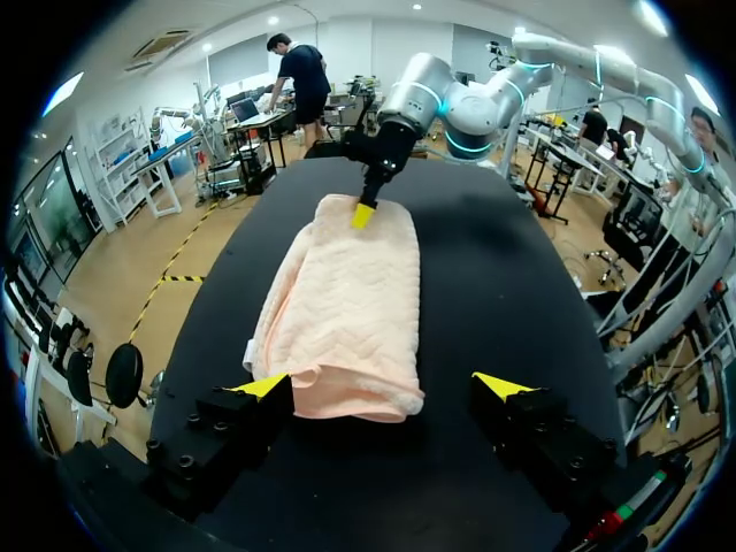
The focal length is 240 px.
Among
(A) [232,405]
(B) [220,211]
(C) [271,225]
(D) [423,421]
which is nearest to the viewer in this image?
(A) [232,405]

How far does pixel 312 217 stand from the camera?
446 mm

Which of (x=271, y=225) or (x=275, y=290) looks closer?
(x=275, y=290)

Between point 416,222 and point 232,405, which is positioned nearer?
point 232,405

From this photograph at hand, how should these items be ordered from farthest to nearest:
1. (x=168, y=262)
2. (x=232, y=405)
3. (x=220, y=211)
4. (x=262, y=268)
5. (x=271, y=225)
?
1. (x=220, y=211)
2. (x=168, y=262)
3. (x=271, y=225)
4. (x=262, y=268)
5. (x=232, y=405)

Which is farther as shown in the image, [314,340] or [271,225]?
[271,225]

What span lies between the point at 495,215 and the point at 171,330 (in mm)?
1576

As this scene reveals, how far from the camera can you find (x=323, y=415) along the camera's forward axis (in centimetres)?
19.4

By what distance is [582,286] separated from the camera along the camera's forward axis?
132.5 cm

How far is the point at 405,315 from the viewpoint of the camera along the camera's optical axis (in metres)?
0.27

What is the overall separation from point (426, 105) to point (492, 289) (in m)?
0.30

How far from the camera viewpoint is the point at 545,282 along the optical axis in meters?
0.35

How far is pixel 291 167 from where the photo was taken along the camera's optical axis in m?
0.63

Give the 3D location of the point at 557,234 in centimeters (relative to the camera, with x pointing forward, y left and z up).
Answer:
(172.7, -161.4, 45.7)

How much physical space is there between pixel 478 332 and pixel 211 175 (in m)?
2.61

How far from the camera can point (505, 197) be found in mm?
544

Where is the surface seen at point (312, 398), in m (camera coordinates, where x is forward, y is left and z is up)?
(0.195, 0.058, -0.101)

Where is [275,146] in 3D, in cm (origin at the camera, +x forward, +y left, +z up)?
(272.9, 139.4, 188.6)

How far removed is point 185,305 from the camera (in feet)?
3.69

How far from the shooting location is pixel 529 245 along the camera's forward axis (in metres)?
0.41

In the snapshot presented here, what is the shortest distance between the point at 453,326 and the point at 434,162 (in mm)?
562

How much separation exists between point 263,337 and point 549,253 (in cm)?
51.6

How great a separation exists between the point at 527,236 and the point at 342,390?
460mm
